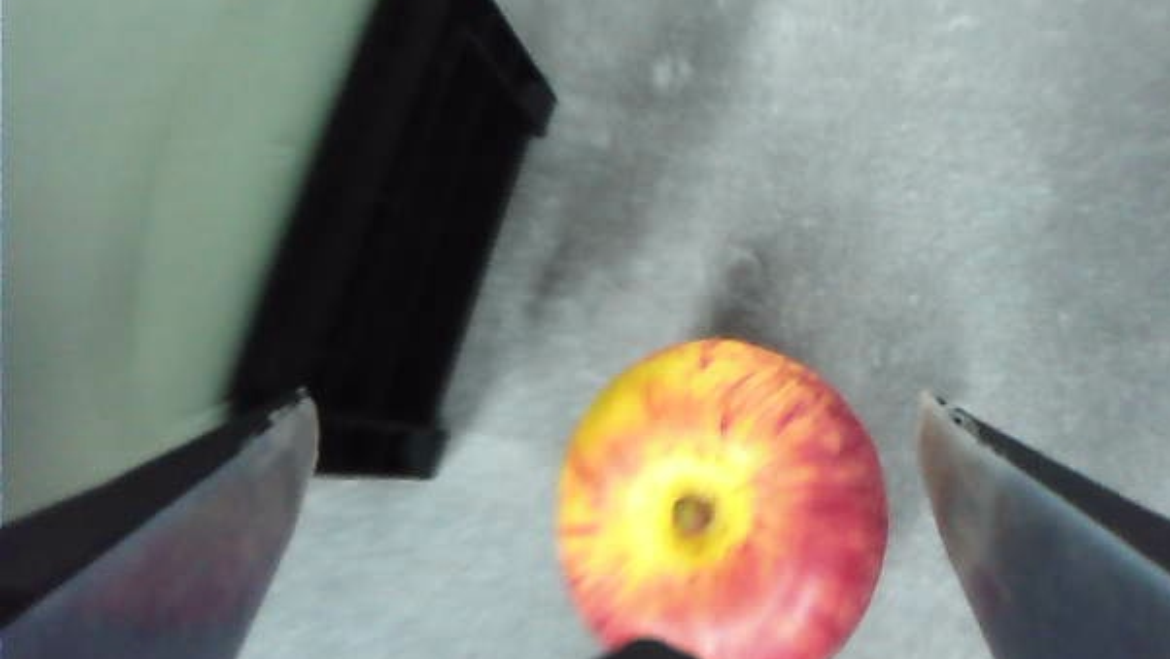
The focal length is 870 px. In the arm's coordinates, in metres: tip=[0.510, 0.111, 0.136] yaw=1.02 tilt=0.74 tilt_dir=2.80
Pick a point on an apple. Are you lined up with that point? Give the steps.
Apple: pixel (723, 521)
Spot straight below the gripper: (675, 451)
Offset right in the picture ≈ 0.009 m
Offset up in the picture ≈ -0.013 m
Picture right, in the arm's axes = (cos(yaw), sin(yaw)) = (cos(1.02), sin(1.02)) = (0.523, 0.852)
Picture up, in the arm's axes = (-sin(yaw), cos(yaw)) = (-0.852, 0.523)
Move = offset right × picture right + offset up × picture up = 0.009 × (0.523, 0.852) + (-0.013) × (-0.852, 0.523) = (0.016, 0.001) m
Goal = tip + move = (0.510, 0.111) + (0.016, 0.001) = (0.526, 0.112) m
Length of the move = √(0.016² + 0.001²) = 0.016 m
Lined up (within 0.02 m)? 0.016 < 0.02, so yes
